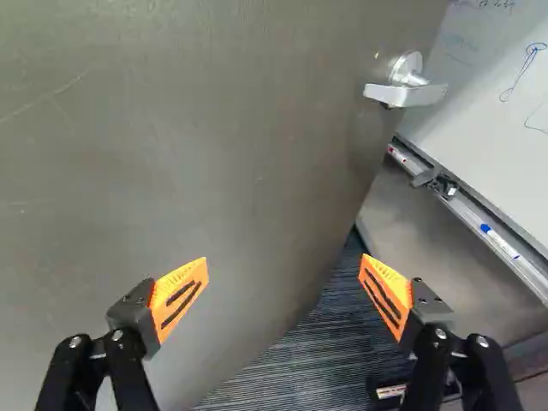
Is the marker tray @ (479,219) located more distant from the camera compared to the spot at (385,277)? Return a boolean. true
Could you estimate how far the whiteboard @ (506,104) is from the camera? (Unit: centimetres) 56.3 centimetres
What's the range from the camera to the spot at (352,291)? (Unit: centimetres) 115.9 centimetres
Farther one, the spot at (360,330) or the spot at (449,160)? the spot at (360,330)
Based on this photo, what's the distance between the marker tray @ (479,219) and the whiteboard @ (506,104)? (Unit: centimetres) 34.3 centimetres
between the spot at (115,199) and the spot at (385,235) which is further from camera the spot at (385,235)
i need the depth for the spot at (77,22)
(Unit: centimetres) 12.4 centimetres
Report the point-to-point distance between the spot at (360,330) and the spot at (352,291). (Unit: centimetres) 20.5 centimetres
